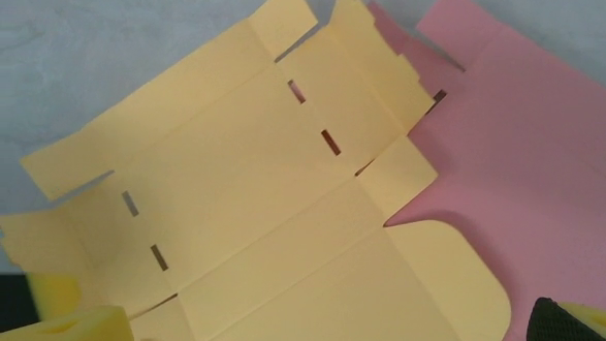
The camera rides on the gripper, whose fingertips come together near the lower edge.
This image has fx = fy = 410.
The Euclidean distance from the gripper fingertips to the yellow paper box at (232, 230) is 21.0 centimetres.
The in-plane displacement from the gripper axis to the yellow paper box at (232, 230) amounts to 6.9 centimetres to the left and 9.3 centimetres down.
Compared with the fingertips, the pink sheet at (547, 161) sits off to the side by 13.5 centimetres to the right.
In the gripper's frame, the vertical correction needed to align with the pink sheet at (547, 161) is 3.2 centimetres down.
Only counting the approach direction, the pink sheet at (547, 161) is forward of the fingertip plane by 16.0 centimetres.
